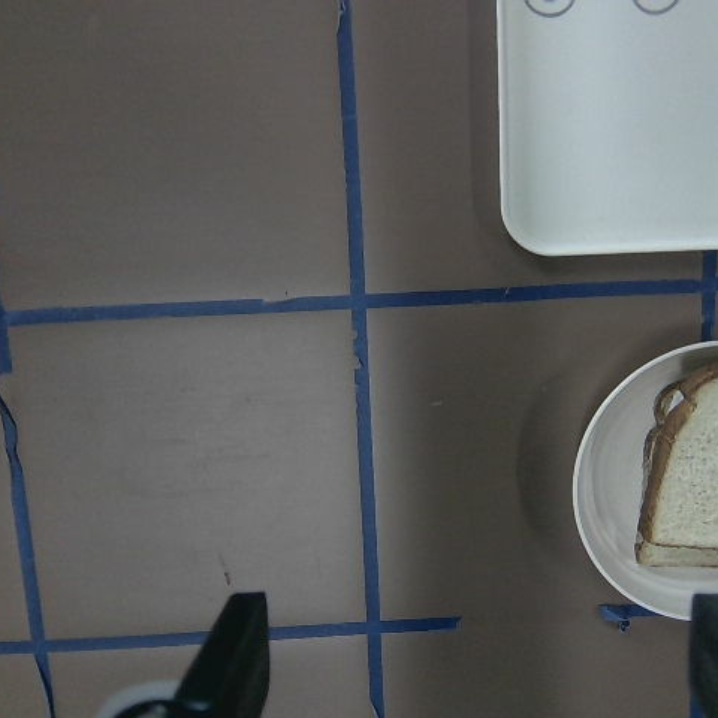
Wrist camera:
The distance separating the plate located at (606, 482) from the fingertips is 0.331 metres.
